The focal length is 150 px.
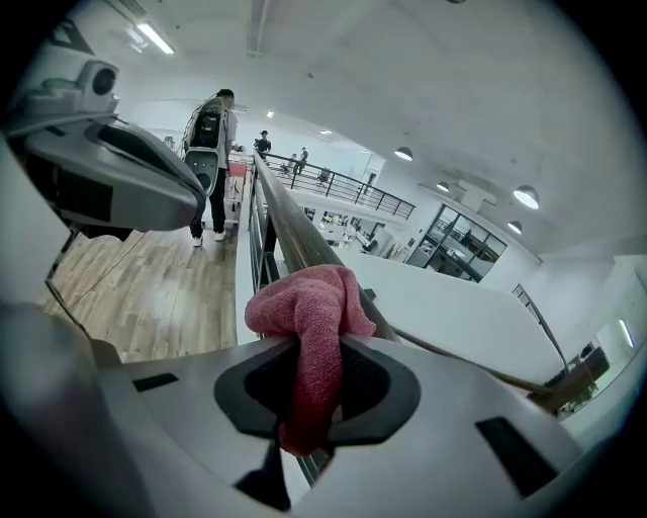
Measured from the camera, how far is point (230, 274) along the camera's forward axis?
1.469 metres

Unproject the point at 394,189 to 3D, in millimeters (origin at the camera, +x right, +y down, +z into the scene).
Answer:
(3906, -3525, 7112)

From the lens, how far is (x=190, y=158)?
93.9cm

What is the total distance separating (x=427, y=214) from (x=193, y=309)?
10191mm

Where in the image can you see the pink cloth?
[304, 298]

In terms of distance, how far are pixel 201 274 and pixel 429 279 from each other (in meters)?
2.403

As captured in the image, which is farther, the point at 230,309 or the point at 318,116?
the point at 318,116

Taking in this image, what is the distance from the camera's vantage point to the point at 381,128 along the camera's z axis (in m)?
4.157

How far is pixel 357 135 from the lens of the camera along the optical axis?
444.5cm

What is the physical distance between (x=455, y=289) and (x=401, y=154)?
448.7 cm

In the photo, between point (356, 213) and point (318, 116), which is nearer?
point (318, 116)

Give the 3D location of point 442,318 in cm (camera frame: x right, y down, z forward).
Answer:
(127.5, 62.3, 128.8)

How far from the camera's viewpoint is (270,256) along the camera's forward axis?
0.576 meters

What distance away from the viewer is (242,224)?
2.209 metres

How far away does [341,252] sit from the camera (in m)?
2.908

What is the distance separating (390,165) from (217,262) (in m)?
7.508

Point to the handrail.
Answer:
(288, 218)

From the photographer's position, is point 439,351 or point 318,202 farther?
point 318,202

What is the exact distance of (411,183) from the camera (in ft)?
23.281
